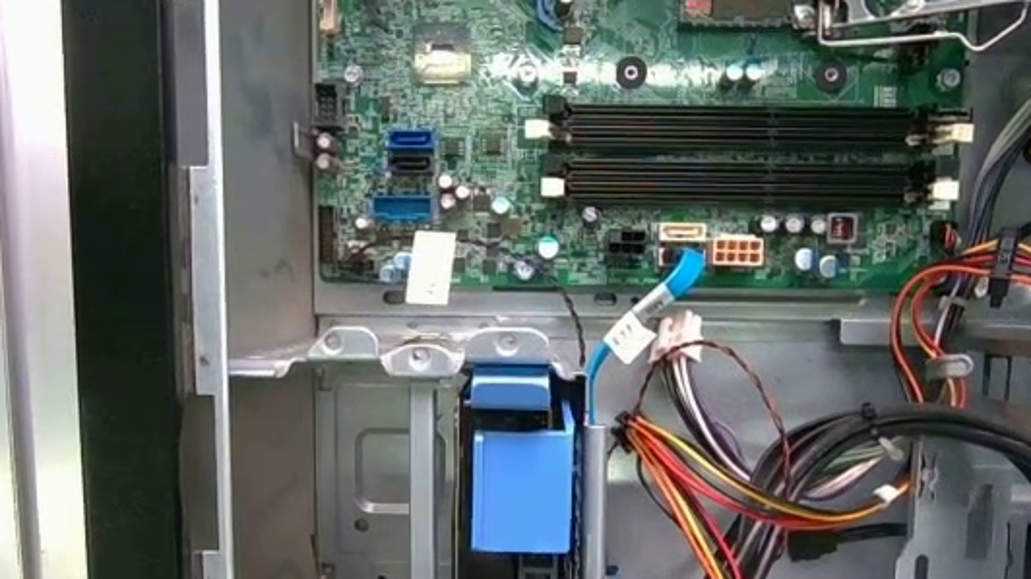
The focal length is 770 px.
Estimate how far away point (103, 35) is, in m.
0.137
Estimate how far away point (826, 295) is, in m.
0.298
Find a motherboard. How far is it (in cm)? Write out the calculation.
Pixel: (593, 88)
Opposite edges: (317, 90), (962, 96)
Size in pixels = √((962 − 317)² + (96 − 90)²) = 645 px
Actual size ≈ 23.9 cm
Depth = focal length × actual size ÷ size in pixels = 770 × 23.9 ÷ 645 = 28.5 cm
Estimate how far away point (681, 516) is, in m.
0.247
